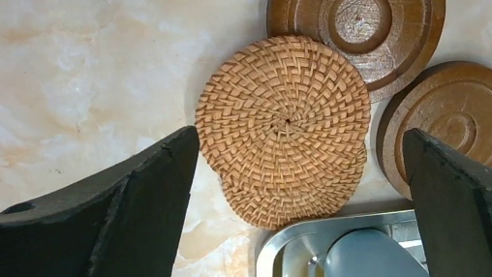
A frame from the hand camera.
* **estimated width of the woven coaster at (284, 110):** 4.2 inches
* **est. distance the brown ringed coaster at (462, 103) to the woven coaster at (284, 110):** 5.0 inches
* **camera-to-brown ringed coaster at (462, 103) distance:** 10.3 inches
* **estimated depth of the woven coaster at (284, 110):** 9.0 inches
